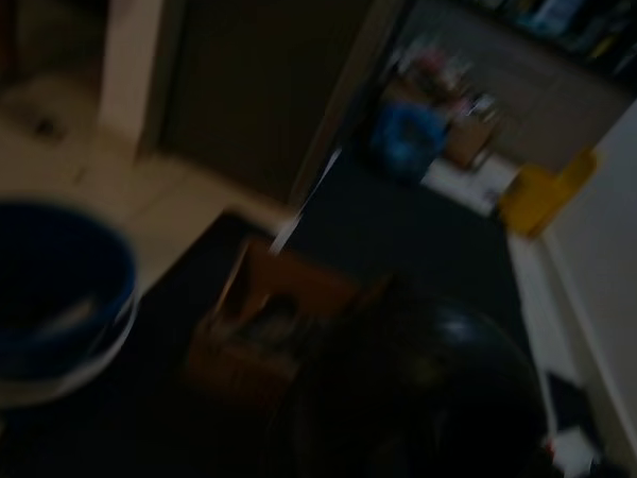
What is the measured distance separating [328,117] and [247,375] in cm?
80.4

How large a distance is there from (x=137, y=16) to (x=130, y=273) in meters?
0.820

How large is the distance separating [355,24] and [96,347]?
38.71 inches

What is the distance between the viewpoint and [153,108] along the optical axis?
1340mm

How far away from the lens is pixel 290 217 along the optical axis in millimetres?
1494

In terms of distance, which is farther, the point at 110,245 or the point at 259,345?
the point at 259,345

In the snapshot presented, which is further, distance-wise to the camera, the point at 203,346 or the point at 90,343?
the point at 203,346

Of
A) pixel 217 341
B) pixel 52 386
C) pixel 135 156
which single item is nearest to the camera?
pixel 52 386

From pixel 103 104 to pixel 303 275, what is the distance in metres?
0.837

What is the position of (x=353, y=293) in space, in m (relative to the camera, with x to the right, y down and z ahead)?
(0.083, 0.132, 1.036)

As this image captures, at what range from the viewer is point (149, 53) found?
1.200 metres

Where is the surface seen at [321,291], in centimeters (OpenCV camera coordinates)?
(0.6, 12.8, 105.3)

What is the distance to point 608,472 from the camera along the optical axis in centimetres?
105.6

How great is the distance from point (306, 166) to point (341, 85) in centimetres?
27.9

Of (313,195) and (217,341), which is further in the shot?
(313,195)

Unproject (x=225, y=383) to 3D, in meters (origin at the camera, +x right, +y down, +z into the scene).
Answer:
(-0.181, 0.283, 0.842)

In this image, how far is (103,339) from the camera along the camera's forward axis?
68.4 cm

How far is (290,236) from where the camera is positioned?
1403 mm

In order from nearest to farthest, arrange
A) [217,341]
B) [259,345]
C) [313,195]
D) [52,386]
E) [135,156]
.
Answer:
1. [52,386]
2. [217,341]
3. [259,345]
4. [135,156]
5. [313,195]

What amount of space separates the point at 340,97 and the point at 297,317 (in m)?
0.645

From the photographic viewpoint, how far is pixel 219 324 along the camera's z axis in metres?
0.987

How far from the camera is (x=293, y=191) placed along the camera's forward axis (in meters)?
1.451

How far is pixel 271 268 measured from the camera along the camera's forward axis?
3.430 ft
